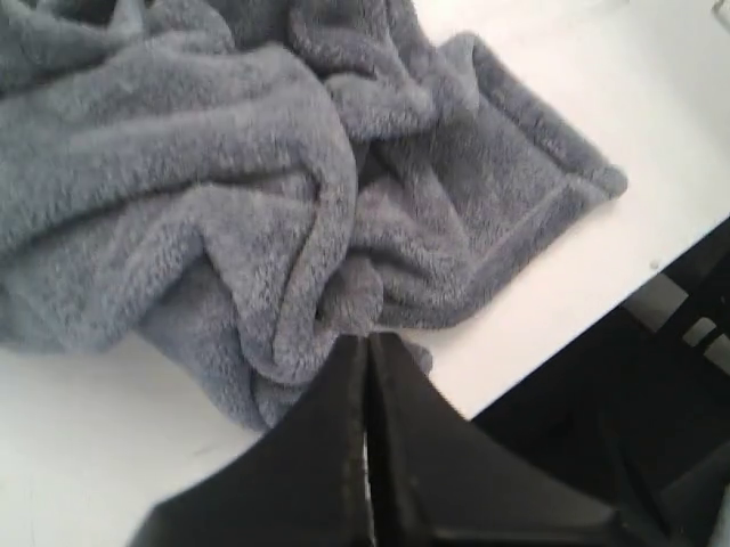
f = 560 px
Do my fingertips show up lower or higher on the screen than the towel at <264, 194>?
Lower.

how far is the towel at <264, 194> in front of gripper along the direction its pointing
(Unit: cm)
10.4cm.

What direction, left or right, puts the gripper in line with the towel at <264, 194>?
Left.

